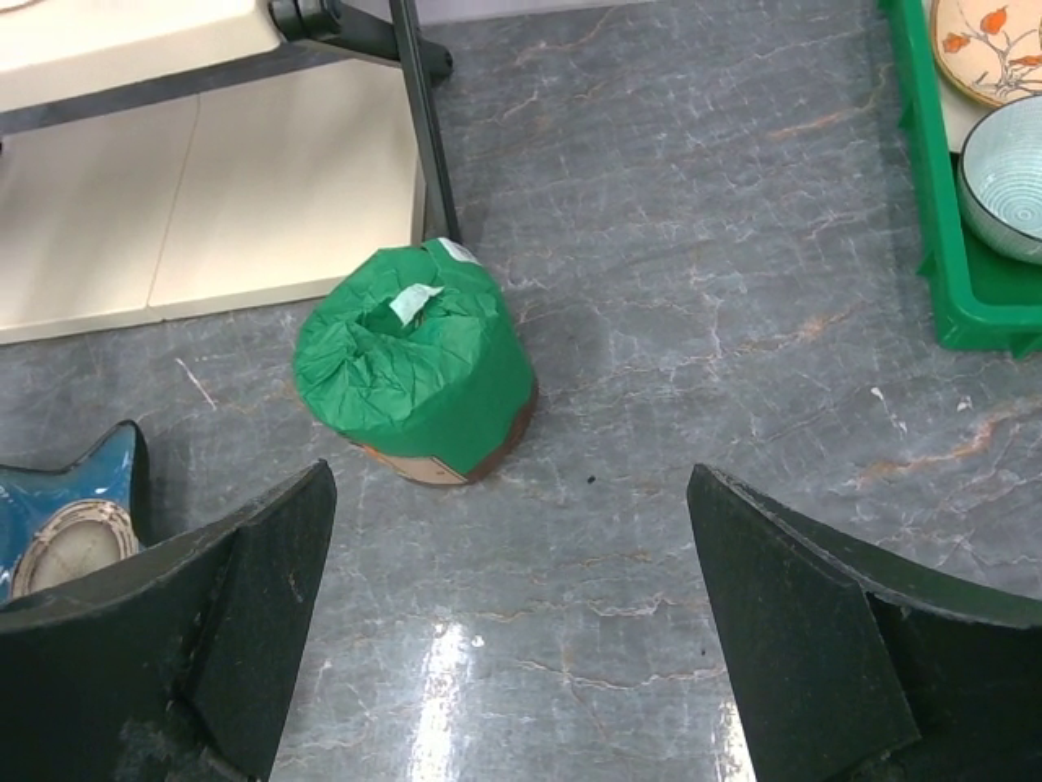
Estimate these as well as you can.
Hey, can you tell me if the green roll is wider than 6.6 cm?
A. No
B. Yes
B. Yes
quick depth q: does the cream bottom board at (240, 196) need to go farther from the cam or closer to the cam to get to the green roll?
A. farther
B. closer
B. closer
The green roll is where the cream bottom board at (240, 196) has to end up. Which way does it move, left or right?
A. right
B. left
A. right
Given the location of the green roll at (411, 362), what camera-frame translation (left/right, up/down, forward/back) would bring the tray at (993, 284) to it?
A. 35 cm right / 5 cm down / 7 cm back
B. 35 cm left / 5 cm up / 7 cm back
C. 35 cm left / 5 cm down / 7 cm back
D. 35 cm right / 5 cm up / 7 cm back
C. 35 cm left / 5 cm down / 7 cm back
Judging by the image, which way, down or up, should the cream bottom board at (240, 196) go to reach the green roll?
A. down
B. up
A. down
